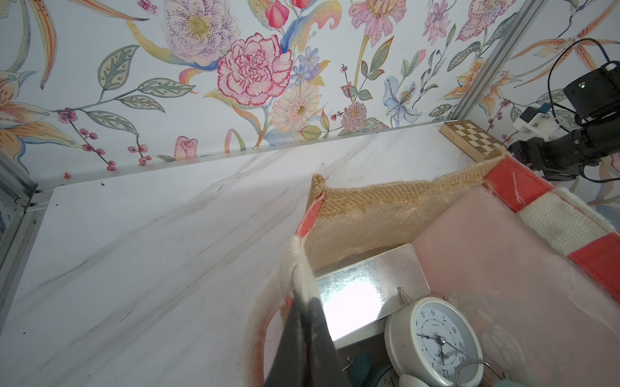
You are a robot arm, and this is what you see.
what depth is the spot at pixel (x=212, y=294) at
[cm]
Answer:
30.8
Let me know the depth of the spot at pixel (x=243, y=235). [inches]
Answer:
14.7
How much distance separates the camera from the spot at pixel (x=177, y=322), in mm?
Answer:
282
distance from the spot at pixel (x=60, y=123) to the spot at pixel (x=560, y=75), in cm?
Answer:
114.1
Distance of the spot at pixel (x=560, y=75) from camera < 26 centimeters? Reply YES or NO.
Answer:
NO
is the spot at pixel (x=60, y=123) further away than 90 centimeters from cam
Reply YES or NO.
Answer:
NO
